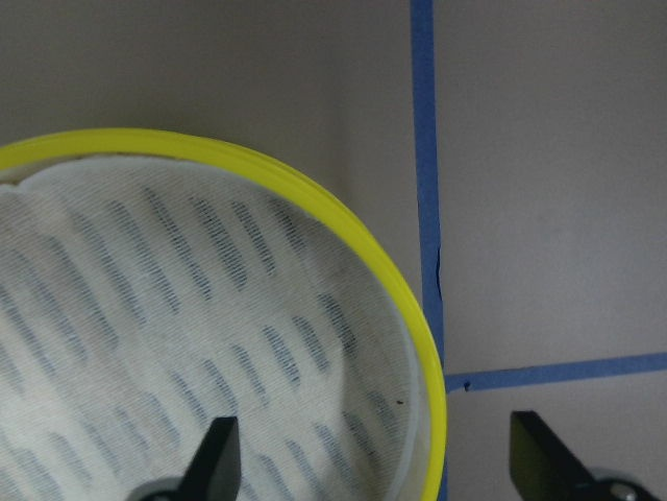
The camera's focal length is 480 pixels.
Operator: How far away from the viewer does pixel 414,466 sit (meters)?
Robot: 0.216m
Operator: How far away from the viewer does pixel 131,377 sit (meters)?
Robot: 0.203m
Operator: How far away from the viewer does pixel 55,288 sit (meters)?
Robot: 0.193m
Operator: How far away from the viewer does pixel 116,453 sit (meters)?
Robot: 0.208m
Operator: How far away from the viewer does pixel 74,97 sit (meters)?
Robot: 0.198m
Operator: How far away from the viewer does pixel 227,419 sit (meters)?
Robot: 0.142m
